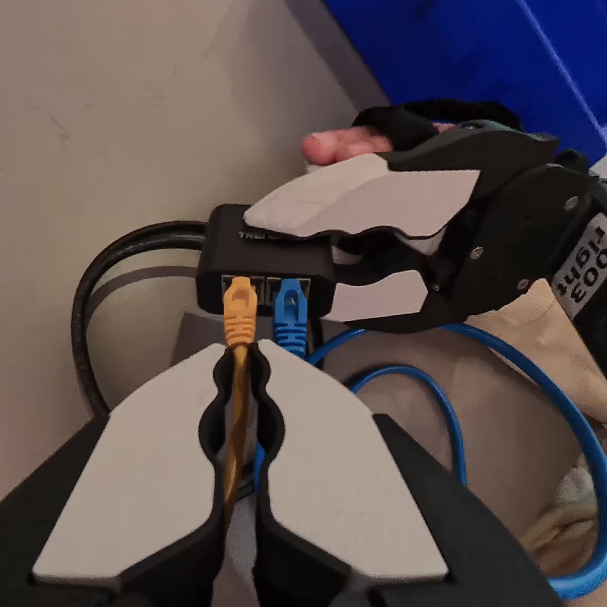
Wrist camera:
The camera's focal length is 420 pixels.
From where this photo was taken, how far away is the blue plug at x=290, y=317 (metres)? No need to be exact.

0.15

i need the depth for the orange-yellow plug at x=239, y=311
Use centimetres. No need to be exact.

13

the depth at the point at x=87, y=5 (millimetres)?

274

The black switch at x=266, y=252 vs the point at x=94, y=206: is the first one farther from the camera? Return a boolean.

false

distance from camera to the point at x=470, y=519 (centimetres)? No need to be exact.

7

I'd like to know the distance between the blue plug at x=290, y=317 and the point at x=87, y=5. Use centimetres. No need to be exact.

25

